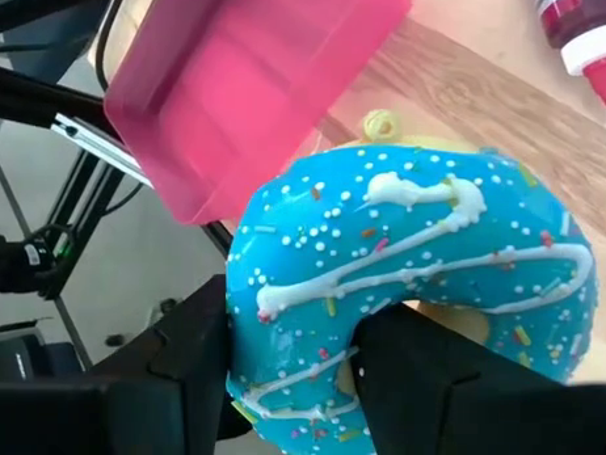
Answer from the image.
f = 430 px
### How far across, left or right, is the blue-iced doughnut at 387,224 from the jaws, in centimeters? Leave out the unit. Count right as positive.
1.4

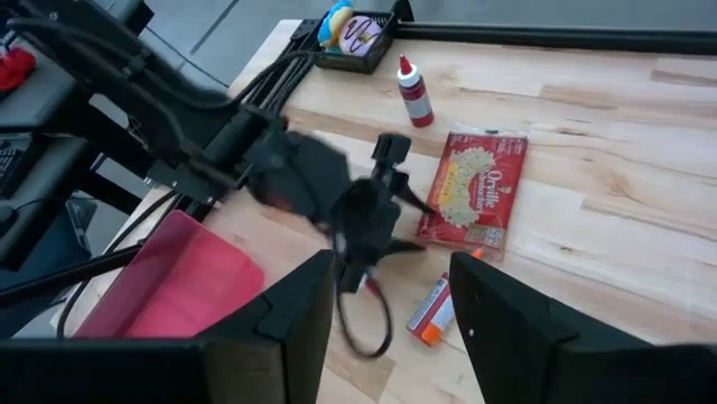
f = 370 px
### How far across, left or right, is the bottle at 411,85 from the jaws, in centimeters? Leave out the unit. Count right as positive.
5.8

